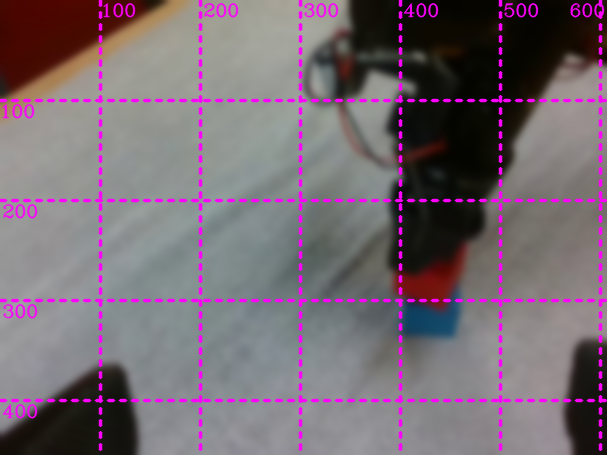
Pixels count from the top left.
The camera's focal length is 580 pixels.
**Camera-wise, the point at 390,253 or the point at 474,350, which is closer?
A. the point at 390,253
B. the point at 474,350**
A

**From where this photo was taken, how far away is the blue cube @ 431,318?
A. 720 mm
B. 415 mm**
B

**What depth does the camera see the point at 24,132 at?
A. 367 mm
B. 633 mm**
B

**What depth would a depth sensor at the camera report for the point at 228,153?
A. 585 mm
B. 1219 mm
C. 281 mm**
A

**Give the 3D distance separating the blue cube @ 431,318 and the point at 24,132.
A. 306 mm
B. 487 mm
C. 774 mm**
B

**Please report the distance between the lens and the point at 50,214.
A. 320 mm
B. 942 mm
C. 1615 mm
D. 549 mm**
D

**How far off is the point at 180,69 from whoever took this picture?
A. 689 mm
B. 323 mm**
A

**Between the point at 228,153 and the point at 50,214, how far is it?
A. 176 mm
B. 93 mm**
A

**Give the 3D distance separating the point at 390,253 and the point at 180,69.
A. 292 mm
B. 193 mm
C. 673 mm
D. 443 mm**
D

